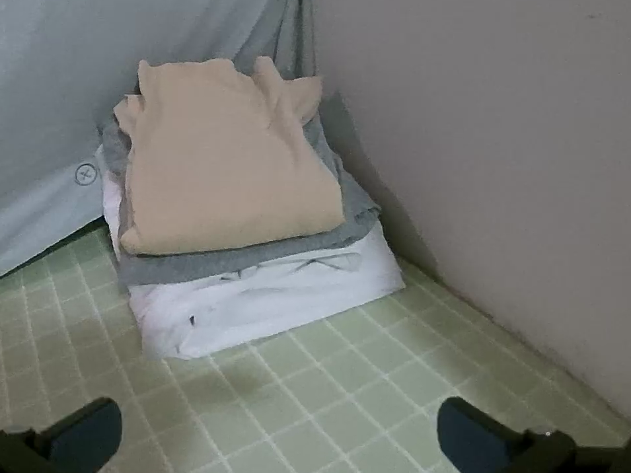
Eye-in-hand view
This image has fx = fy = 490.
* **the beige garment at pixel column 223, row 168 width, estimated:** 0.167 metres
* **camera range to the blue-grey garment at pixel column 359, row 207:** 0.434 metres
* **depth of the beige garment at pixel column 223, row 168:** 0.414 metres
